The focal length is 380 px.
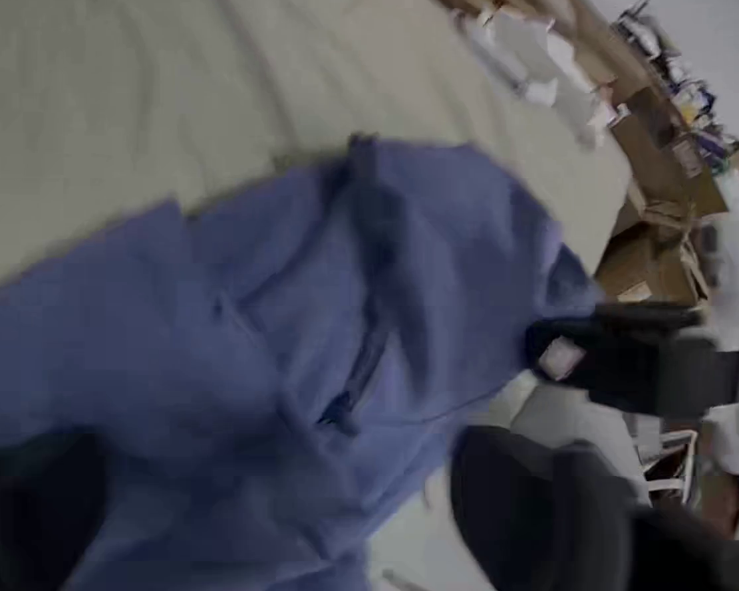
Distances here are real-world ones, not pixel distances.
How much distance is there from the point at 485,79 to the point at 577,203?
18.9 cm

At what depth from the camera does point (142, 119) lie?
15.2 cm

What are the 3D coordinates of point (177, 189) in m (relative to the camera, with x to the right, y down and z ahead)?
(-0.086, -0.049, 0.152)

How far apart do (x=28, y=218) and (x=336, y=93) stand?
8.21 inches

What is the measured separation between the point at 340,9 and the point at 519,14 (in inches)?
19.35

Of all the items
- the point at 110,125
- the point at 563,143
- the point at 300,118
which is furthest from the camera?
the point at 563,143

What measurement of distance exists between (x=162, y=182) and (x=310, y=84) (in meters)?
0.134

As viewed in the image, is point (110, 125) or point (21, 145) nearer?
point (21, 145)

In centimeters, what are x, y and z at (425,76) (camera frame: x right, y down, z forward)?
(6.4, -20.7, 32.7)

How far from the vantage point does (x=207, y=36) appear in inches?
7.72

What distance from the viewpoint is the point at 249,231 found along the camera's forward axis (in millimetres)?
154

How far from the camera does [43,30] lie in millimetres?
130

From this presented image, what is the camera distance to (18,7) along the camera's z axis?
0.398 feet

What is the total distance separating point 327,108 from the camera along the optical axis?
0.227m

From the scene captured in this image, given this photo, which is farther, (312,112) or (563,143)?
(563,143)

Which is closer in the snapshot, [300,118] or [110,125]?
[110,125]

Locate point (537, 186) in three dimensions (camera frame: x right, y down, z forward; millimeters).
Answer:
(179, -107, 364)

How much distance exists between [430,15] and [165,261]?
0.522 m

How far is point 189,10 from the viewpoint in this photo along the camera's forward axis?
19.8 cm

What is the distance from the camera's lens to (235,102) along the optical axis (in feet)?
0.616

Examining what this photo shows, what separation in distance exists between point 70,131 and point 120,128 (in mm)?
26

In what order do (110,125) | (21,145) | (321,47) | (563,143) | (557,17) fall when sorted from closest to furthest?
(21,145) → (110,125) → (321,47) → (563,143) → (557,17)

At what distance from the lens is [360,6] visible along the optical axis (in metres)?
0.332
